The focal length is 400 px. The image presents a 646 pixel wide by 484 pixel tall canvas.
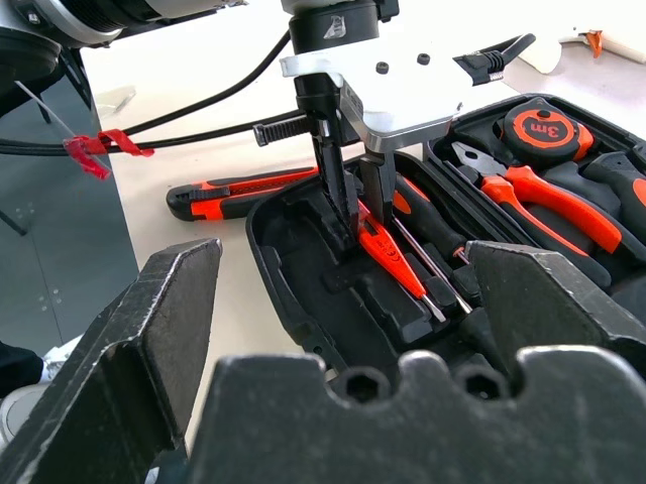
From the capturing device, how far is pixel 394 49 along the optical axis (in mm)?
167

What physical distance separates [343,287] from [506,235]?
107 mm

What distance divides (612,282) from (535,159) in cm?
10.3

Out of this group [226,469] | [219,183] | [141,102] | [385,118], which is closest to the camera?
[226,469]

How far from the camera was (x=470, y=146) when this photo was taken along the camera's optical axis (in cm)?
31.3

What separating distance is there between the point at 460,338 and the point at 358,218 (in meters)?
0.09

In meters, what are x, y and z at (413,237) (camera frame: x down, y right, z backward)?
(-0.002, 0.063, -0.270)

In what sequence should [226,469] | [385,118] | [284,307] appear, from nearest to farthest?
[226,469], [385,118], [284,307]

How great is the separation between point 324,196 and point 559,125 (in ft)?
0.61

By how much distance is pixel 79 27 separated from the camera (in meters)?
0.22

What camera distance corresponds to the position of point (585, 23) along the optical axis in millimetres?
377

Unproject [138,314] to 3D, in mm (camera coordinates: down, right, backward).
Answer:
(12, -28, -62)

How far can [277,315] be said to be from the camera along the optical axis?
0.23 meters

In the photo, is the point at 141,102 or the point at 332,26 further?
the point at 141,102

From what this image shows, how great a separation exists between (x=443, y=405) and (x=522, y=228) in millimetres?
237

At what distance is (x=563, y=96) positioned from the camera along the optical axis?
0.35 m

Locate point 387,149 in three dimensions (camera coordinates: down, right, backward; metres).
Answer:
(-0.037, 0.028, -0.164)

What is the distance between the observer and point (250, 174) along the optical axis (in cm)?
31.5

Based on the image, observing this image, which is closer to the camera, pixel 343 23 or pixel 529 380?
pixel 529 380

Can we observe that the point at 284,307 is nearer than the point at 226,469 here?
No

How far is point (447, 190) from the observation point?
0.27 metres

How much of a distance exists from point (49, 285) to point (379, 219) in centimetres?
126.1

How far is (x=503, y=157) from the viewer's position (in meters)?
0.30
